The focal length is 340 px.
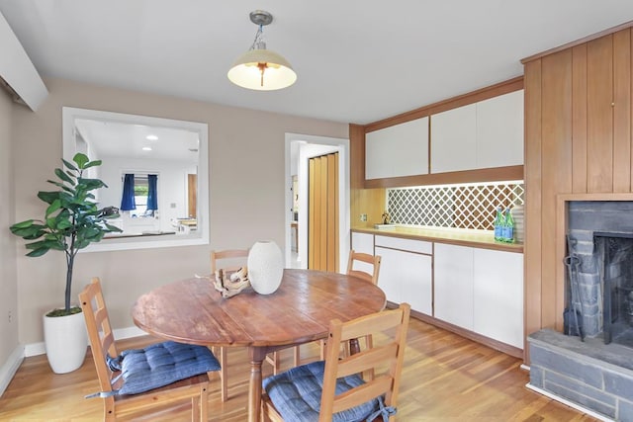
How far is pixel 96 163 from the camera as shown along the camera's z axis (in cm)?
258

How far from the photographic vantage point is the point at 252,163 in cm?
366

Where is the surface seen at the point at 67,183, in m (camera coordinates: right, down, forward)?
(-2.09, -0.23, 2.82)

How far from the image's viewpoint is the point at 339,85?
2.91 meters

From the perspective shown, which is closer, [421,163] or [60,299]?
[60,299]

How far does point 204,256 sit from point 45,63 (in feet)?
6.55

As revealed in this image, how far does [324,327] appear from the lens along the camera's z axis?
1358 millimetres

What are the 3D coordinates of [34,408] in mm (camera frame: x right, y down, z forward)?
(-1700, 1191, 2020)

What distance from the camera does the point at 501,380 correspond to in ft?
7.62

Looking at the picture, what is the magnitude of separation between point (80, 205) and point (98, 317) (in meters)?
1.35

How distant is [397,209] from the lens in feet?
14.8

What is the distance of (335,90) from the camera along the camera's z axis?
9.96 ft

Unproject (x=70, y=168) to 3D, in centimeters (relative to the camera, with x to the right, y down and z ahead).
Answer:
(-187, -32, 255)

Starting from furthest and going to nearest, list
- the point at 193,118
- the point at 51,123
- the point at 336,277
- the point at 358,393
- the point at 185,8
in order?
the point at 193,118
the point at 51,123
the point at 336,277
the point at 185,8
the point at 358,393

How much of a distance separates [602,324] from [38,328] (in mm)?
4164

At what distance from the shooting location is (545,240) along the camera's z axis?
2.36m

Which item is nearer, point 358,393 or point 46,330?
point 358,393

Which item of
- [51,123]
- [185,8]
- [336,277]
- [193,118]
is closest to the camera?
[185,8]

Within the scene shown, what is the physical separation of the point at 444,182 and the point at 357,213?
1328 mm

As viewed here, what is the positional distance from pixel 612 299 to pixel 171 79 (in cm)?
356

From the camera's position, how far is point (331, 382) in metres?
1.07

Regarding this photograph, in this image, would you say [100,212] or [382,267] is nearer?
[100,212]

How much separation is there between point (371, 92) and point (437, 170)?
106cm
